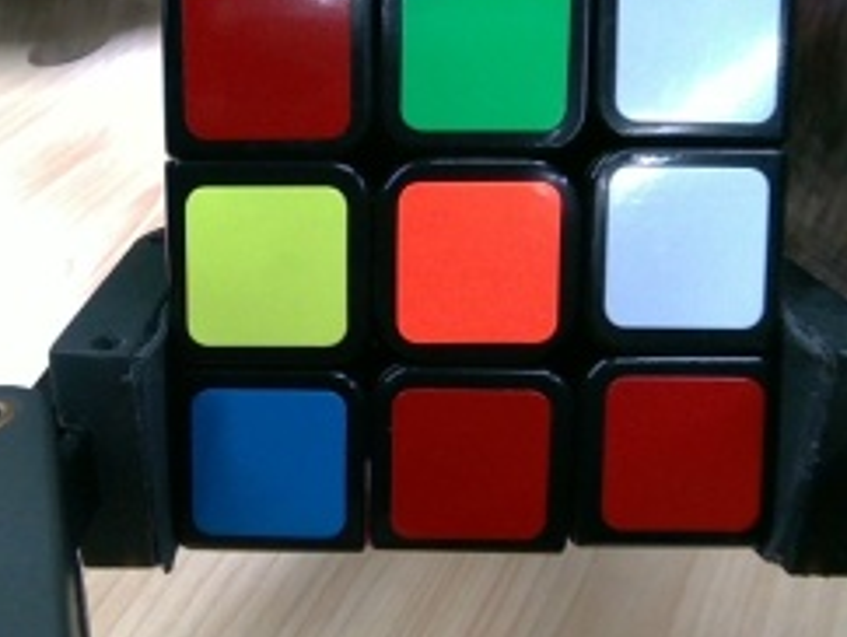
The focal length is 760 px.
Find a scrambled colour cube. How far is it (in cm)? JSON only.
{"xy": [474, 246], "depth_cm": 7.9}
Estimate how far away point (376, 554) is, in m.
0.18
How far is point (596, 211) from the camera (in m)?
0.08
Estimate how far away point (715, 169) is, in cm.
7.8
